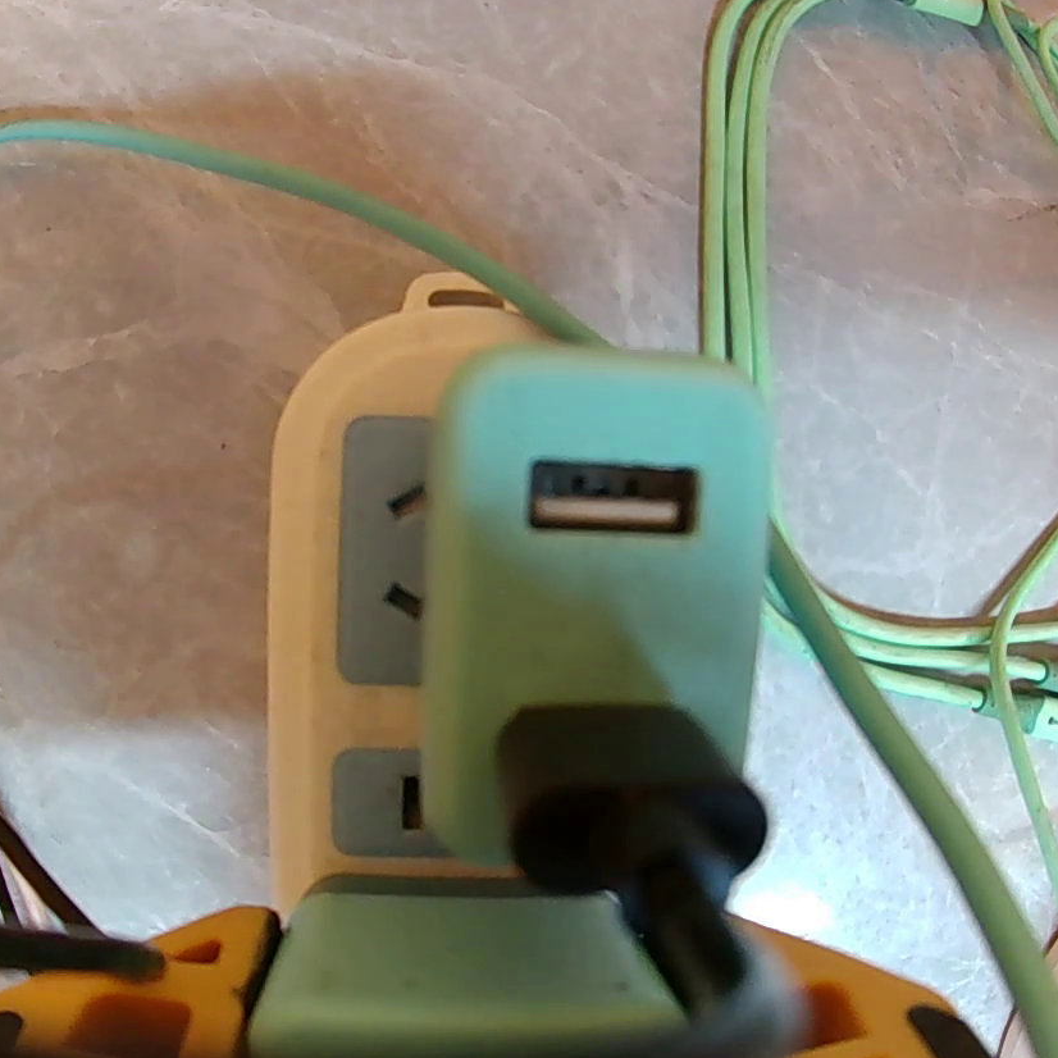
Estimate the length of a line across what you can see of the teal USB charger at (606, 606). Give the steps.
Actual size ≈ 2.5 cm
Edge pixels: (427, 601), (760, 611)
Apparent size = sqrt((760 - 427)^2 + (611 - 601)^2) = 333 px
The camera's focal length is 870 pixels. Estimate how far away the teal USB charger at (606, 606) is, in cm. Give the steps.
Depth = focal length * actual size / apparent size = 870 * 2.5 / 333 = 6.5 cm
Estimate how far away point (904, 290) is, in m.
0.14
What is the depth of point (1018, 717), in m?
0.14
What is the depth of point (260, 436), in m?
0.13
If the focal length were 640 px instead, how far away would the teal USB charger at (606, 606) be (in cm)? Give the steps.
Depth = focal length * actual size / apparent size = 640 * 2.5 / 333 = 4.8 cm
